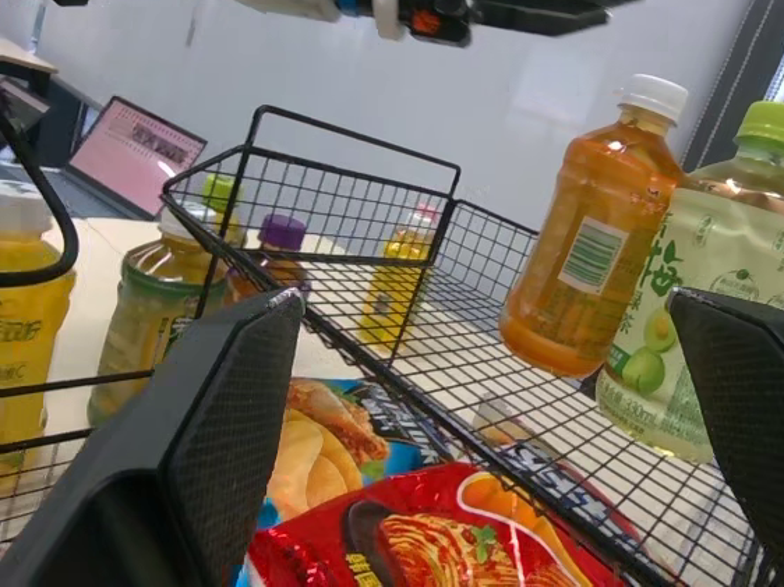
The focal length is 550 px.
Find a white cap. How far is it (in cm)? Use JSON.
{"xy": [650, 92], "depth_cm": 26.5}
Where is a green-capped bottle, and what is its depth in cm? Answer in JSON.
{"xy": [744, 220], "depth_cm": 20.5}
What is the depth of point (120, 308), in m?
0.328
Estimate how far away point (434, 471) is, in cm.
27.6
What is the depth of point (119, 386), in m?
0.331
